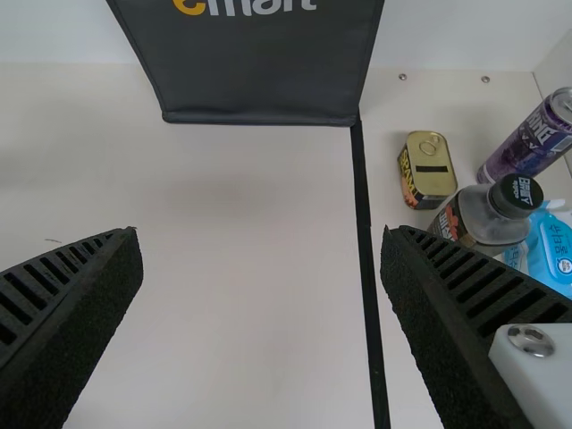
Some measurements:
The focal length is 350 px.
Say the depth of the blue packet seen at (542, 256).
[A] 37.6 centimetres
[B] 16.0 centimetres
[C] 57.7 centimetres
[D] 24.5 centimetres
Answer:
A
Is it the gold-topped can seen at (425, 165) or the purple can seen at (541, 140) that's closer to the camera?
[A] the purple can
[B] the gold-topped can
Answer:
A
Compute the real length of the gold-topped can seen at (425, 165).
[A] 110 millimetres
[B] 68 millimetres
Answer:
A
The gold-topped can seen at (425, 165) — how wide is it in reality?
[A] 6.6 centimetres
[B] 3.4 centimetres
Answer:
A
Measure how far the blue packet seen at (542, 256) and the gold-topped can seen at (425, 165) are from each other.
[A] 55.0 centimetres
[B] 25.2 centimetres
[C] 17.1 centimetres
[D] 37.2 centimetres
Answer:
C
